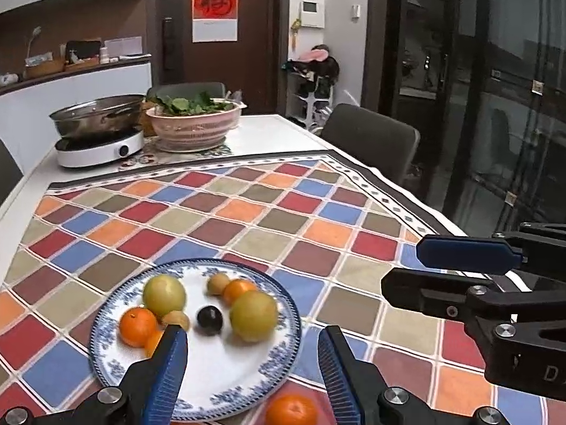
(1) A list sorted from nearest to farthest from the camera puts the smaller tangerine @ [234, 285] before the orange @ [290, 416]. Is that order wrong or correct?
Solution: Wrong
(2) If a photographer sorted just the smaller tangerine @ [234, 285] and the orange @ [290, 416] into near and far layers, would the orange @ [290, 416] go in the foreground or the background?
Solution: The foreground
